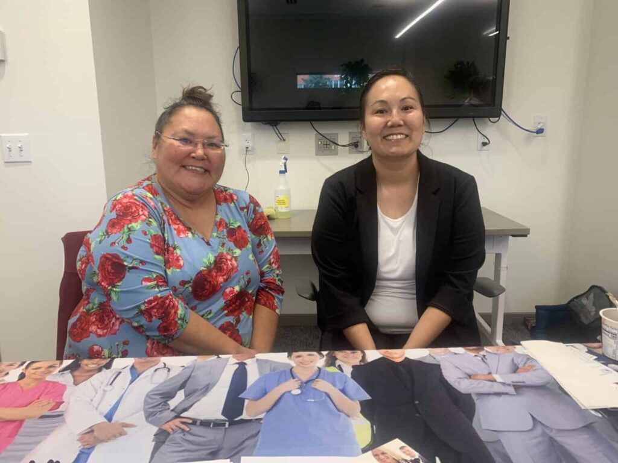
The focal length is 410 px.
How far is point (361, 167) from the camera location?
1.35m

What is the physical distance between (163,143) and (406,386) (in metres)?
0.86

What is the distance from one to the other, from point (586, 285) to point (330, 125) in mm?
1644

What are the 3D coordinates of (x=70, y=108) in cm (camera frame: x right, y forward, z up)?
(-95, 164, 49)

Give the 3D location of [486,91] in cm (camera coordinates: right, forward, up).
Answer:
(93, 217, 74)

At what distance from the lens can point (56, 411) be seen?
0.67 m

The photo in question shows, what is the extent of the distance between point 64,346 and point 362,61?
6.05ft

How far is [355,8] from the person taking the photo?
2.09m

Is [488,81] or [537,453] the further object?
[488,81]

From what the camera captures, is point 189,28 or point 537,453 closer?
point 537,453

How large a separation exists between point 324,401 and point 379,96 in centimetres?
89

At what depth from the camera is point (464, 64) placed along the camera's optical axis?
2141 mm

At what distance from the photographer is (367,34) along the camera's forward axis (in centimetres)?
212

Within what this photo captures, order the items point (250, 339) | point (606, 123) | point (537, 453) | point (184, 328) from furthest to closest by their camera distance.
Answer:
point (606, 123) > point (250, 339) > point (184, 328) > point (537, 453)

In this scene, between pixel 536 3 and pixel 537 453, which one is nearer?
pixel 537 453

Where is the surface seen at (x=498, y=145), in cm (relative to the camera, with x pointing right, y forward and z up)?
(107, 231, 48)

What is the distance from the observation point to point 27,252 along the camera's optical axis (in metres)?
1.73

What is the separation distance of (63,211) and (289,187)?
3.57 feet

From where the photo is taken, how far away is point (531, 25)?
2189 mm

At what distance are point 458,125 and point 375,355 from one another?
1.82 m

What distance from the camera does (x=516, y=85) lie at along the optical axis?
2.25 meters

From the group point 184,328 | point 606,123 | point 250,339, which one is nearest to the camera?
point 184,328

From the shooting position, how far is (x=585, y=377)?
0.76 meters
